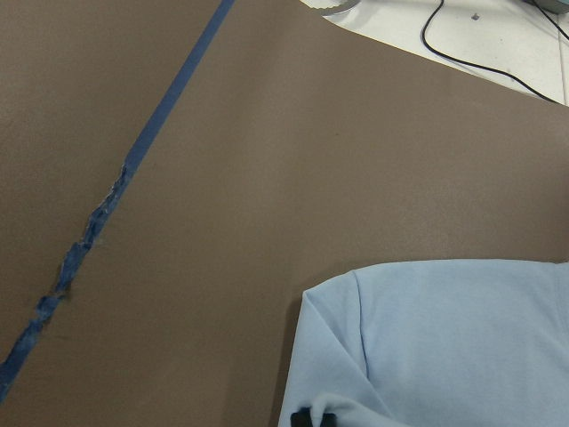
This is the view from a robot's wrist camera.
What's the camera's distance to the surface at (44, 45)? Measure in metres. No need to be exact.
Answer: 0.29
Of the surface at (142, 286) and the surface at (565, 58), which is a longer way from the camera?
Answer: surface at (565, 58)
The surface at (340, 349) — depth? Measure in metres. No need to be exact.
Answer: 0.22
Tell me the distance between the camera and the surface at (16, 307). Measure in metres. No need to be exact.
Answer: 0.21
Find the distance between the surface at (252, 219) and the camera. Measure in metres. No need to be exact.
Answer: 0.26
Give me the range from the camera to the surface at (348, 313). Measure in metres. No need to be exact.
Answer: 0.24
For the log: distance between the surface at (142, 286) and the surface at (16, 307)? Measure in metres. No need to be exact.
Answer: 0.06
